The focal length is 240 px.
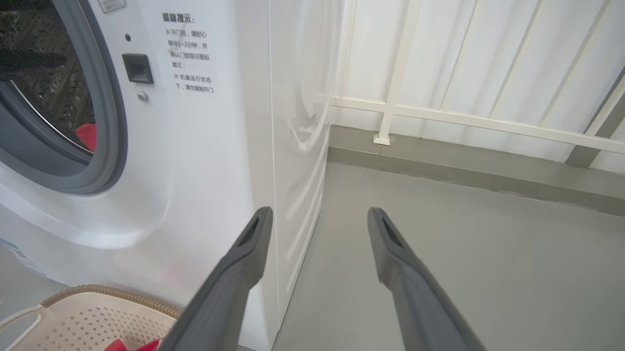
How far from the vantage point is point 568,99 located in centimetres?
84.1

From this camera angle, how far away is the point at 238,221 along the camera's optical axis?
0.221 m

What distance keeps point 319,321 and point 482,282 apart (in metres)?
0.397

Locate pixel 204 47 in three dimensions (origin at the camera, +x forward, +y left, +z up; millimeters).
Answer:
(144, 65, 78)

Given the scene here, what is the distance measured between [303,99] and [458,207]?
703mm

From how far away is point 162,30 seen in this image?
144 mm

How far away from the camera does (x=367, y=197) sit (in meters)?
0.786

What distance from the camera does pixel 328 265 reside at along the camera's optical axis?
1.856ft

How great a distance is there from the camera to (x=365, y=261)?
0.582 meters

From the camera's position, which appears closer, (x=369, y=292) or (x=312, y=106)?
(x=312, y=106)

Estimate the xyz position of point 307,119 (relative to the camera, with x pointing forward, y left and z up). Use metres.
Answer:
(0.341, 0.004, 0.079)

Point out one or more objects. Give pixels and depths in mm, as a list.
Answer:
- white railing [464,117]: 882 mm

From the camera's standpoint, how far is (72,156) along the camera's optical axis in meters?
0.352

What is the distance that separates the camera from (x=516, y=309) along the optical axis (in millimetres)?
490

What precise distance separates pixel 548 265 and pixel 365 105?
2.391 ft

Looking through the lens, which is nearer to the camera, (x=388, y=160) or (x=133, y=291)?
(x=133, y=291)

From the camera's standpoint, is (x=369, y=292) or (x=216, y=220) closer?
(x=216, y=220)

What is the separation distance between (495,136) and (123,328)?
4.315 ft
